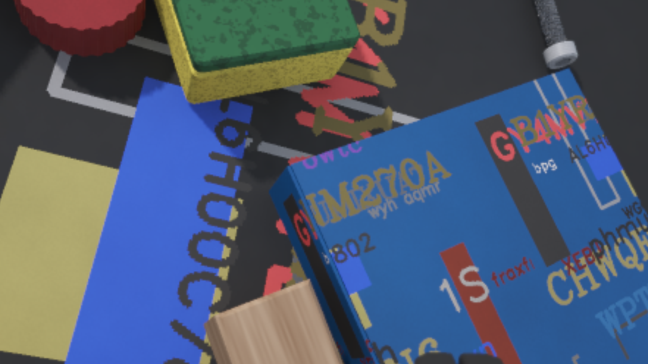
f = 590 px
The camera is separated from the sponge at <250, 15> by 18 cm.
In this photo, of point <81, 254> and the bolt at <547, 12>, the more distant one is the bolt at <547, 12>.
From point <207, 166> to the block at <274, 350> it is 7 cm.
Of the block at <274, 350> and the book at <516, 282>, the more remote from the camera is the book.
Depth-wise, of point <400, 319> and point <182, 112>, the nearer is point <400, 319>.
Point <199, 286> has a depth from the camera of 18 cm.
